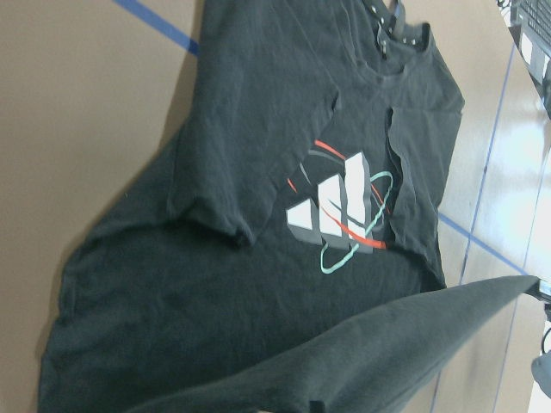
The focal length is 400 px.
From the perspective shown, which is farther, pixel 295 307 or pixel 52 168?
pixel 295 307

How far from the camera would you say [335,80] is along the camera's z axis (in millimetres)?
418

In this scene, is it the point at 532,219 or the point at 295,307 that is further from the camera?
the point at 532,219

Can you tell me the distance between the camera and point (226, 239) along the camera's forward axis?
0.34 meters

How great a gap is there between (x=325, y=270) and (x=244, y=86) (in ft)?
0.72

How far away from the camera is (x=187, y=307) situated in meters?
0.32

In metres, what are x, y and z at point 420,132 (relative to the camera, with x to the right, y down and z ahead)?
(0.196, -0.104, 0.544)

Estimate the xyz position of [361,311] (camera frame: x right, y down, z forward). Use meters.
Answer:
(0.107, 0.128, 0.502)

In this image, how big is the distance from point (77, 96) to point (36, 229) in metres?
0.09

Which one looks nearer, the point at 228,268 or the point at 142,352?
the point at 142,352

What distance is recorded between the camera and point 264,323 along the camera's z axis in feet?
1.27

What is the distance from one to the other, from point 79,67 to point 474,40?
2.082 ft

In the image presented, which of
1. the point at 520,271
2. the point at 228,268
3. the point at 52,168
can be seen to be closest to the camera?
the point at 52,168

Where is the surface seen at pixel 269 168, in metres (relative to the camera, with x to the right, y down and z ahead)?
(-0.006, -0.037, 0.368)

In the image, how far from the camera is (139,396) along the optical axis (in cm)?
30.3

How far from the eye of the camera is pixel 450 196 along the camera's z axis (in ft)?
2.17

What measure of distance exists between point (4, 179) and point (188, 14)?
17.1cm

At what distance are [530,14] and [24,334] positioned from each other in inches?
54.18

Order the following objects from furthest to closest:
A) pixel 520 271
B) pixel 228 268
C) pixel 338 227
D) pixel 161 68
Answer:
pixel 520 271 → pixel 338 227 → pixel 228 268 → pixel 161 68

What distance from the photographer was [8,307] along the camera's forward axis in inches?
9.36

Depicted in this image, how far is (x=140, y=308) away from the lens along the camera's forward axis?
0.970ft

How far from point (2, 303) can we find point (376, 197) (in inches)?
15.63

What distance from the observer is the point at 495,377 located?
96.3cm
